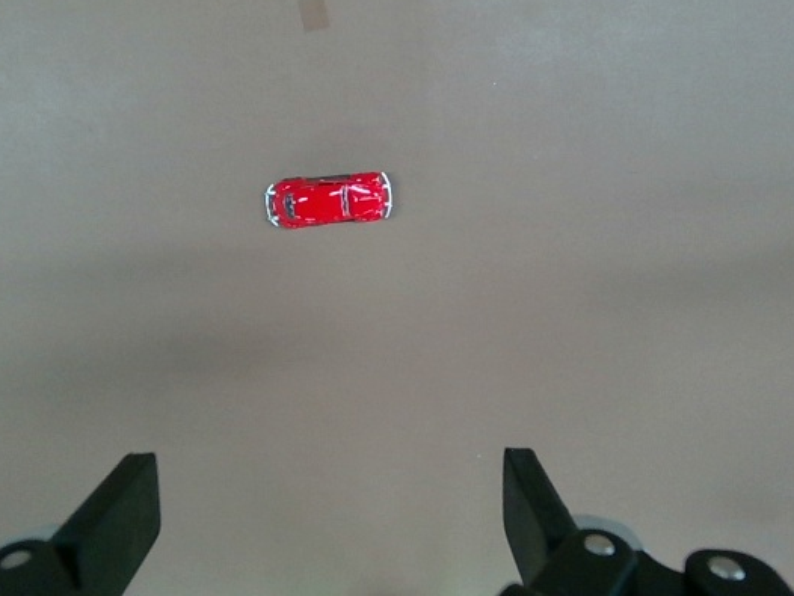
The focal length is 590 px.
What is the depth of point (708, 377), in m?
0.602
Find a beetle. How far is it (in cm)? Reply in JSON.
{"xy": [326, 198], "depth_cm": 52.7}
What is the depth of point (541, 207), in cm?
56.5
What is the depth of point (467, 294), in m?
0.582
